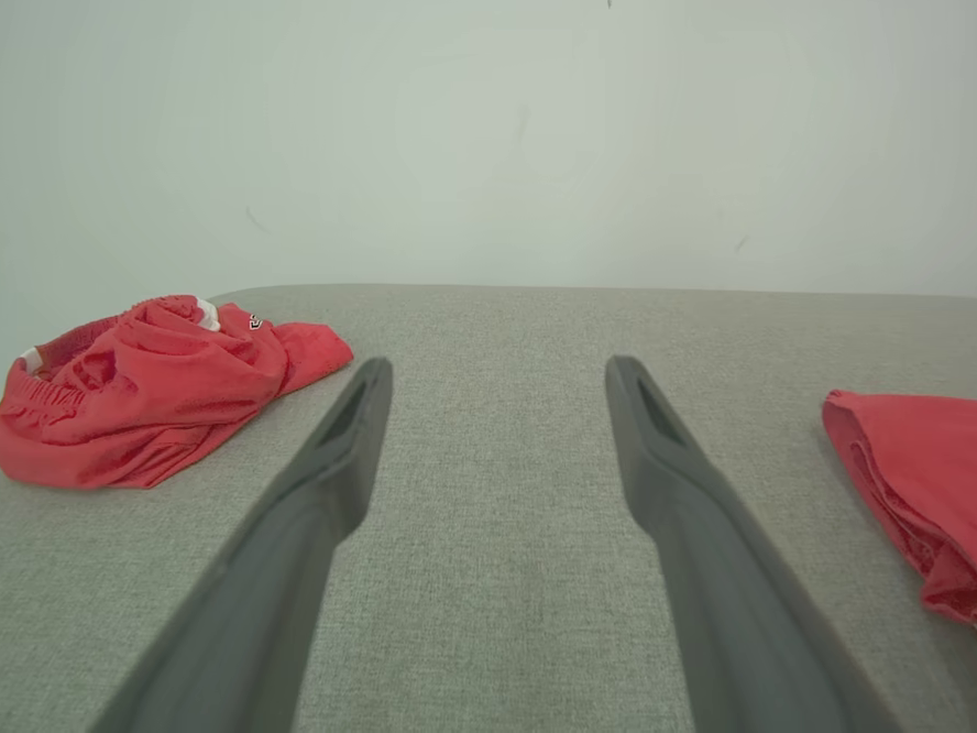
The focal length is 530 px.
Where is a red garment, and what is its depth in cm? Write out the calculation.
Pixel: (146, 387)
Edges: (120, 315), (202, 457)
Size in pixels = sqrt((202 - 120)^2 + (457 - 315)^2) = 164 px
Physical size ≈ 8.9 cm
Depth = focal length * physical size / size in pixels = 530 * 8.9 / 164 = 28.8 cm
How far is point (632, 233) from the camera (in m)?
0.64
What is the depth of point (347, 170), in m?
0.62
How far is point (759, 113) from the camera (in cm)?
57.4
